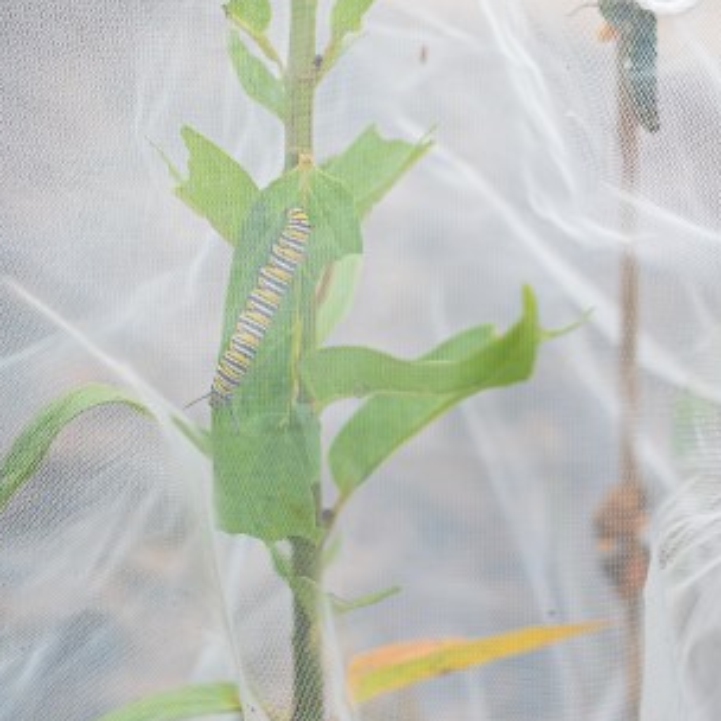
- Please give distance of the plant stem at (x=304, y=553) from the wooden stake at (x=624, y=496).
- 9.0 centimetres
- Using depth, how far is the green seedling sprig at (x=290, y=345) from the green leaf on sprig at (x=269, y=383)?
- 0.8 centimetres
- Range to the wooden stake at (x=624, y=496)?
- 63.5 centimetres
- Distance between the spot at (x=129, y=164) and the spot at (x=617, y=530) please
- 13.9 centimetres
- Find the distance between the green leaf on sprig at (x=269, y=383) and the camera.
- 55.6 centimetres
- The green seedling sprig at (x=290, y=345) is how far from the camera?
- 55.6 centimetres
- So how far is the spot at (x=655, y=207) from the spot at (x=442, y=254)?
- 7.6 centimetres
